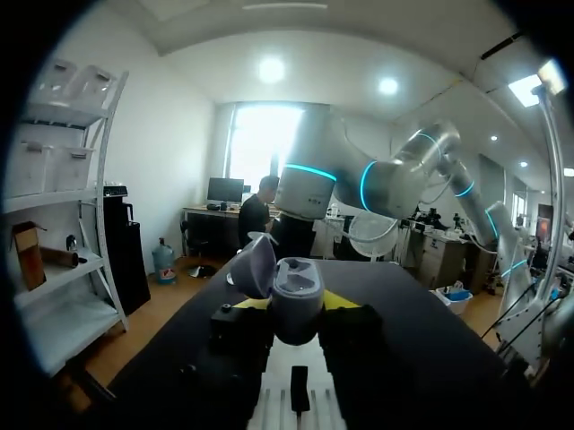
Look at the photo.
Q1. How far is the case at (x=295, y=300) located from the point at (x=376, y=142)? Tell me briefly.
A1. approx 3.3 m

Q2. Estimate the camera's range to the point at (x=330, y=90). Tell me briefly.
A2. It's about 2.2 m away.

Q3. Please report the distance between the lens and the point at (x=263, y=106). Tell me briefly.
A3. The depth is 2.7 m.

Q4. Depth order question: does the point at (x=215, y=141) come after the case at (x=295, y=300) going away from the camera? Return a boolean.
A4. true

Q5. distance from the point at (x=378, y=90) to the point at (x=253, y=138)? Tell me briefly.
A5. Around 2.1 m.

Q6. Would you say the point at (x=253, y=138) is behind the point at (x=378, y=90), depth-wise, from the camera's view? Return a boolean.
A6. true

Q7. Are the camera and the point at (x=161, y=214) separated by more than 3 m? Return a boolean.
A7. false

Q8. distance from camera to the point at (x=376, y=142)? Tell me briefly.
A8. Roughly 2.8 m.

